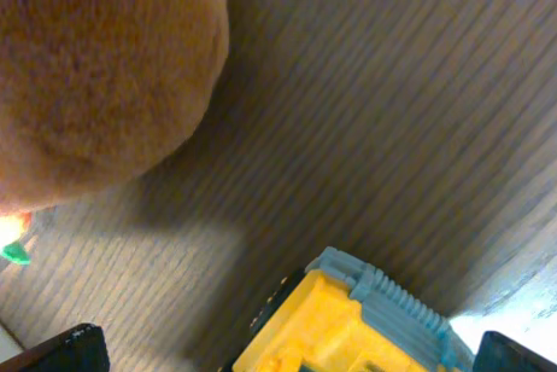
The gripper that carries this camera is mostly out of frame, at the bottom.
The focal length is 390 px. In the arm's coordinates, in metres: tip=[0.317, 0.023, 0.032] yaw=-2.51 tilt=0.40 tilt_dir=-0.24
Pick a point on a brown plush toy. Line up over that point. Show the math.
Brown plush toy: pixel (57, 86)
Where the gripper would land: (292, 347)
Gap right in the picture ≈ -0.047 m
Gap up in the picture ≈ 0.063 m
Picture right, in the arm's axes = (cos(yaw), sin(yaw)) = (cos(-2.51), sin(-2.51)) = (-0.807, -0.590)
Picture up, in the arm's axes = (-sin(yaw), cos(yaw)) = (0.590, -0.807)
Move = gap right · picture right + gap up · picture up = -0.047 · (-0.807, -0.590) + 0.063 · (0.590, -0.807) = (0.075, -0.023) m
New position = tip + move = (0.317, 0.023) + (0.075, -0.023) = (0.392, 0.000) m
Length of the move = √(0.075² + (-0.023)²) = 0.078 m
Lined up before moving (within 0.02 m)? 0.078 ≥ 0.02, so no
